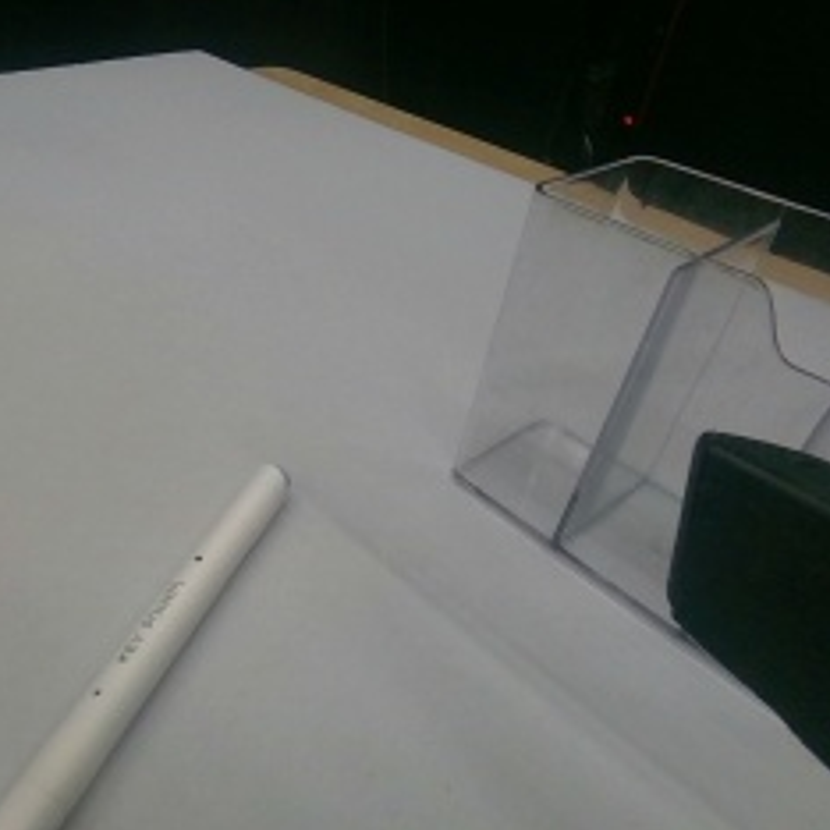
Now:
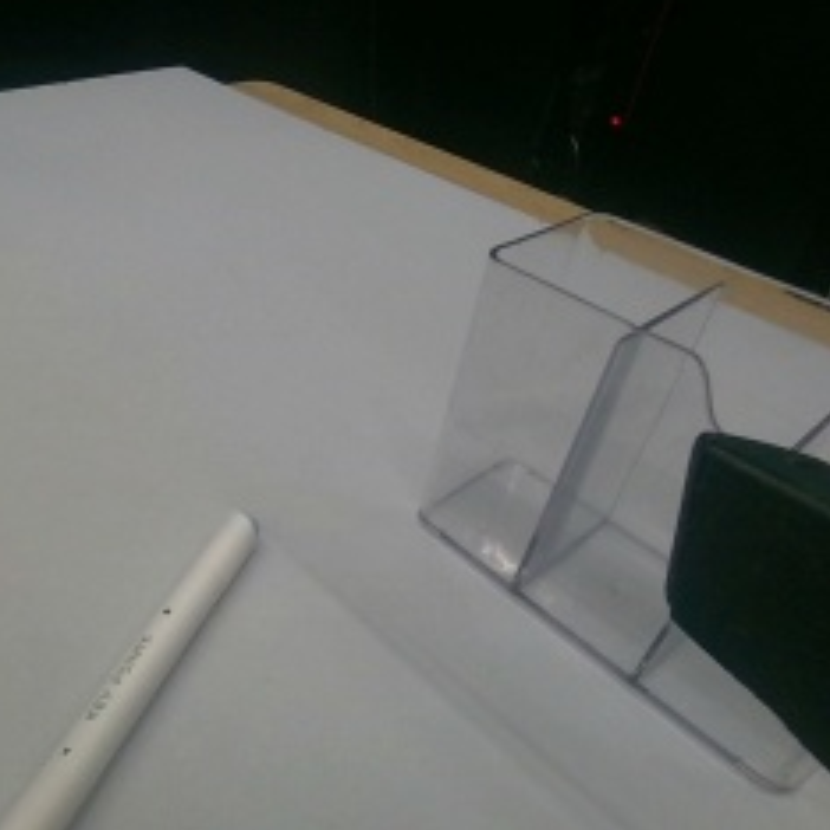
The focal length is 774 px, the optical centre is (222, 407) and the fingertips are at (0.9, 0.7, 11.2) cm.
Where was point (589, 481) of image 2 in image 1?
[628, 442]
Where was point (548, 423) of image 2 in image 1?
[584, 386]
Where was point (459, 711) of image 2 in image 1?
[501, 662]
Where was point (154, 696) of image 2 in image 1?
[189, 638]
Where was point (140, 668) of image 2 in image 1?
[173, 612]
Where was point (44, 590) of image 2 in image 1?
[70, 540]
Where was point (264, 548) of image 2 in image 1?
[295, 500]
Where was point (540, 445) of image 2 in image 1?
[577, 407]
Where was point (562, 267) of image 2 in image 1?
[607, 210]
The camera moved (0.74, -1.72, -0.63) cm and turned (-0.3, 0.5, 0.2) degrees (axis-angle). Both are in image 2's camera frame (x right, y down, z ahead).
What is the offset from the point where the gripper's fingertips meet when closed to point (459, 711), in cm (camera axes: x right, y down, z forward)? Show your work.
In image 1: (501, 662)
Lens distortion: small
With the camera's turn undone = (501, 662) rotated by (0.3, -0.5, -0.2) degrees = (494, 656)
Disparity in y = 656 - 711 = -55 px
Pixels from centre = 656 - 407 = 249 px
Depth = (focal length * move down - pixels from centre * move ahead) / disparity = (774 * (-1.72) - 249 * (-0.63)) / (-55) = (-1331.28 - (-156.87)) / (-55) = -1174.41 / (-55) = 21.4 cm
Right of the camera = (x - centre x) * depth / focal length = (459 - 222) * 21.4 / 774 = 6.6 cm
Down from the camera = (y - centre y) * depth / focal length = (711 - 407) * 21.4 / 774 = 8.4 cm
From the fingertips = (right, down, depth) - fingertips = (6.6, 8.4, 21.4) - (0.9, 0.7, 11.2) = (5.7, 7.7, 10.2) cm
Between the fingers? no
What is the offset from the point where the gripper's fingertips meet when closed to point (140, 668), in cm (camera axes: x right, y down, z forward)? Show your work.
In image 1: (173, 612)
Lens distortion: small
With the camera's turn undone = (173, 612) rotated by (0.3, -0.5, -0.2) degrees = (167, 608)
Disparity in y = 608 - 668 = -60 px
Pixels from centre = 608 - 407 = 201 px
Depth = (focal length * move down - pixels from centre * move ahead) / disparity = (774 * (-1.72) - 201 * (-0.63)) / (-60) = (-1331.28 - (-126.63)) / (-60) = -1204.65 / (-60) = 20.1 cm
Right of the camera = (x - centre x) * depth / focal length = (140 - 222) * 20.1 / 774 = -2.1 cm
Down from the camera = (y - centre y) * depth / focal length = (668 - 407) * 20.1 / 774 = 6.8 cm
From the fingertips = (right, down, depth) - fingertips = (-2.1, 6.8, 20.1) - (0.9, 0.7, 11.2) = (-3.0, 6.1, 8.9) cm
Between the fingers? no
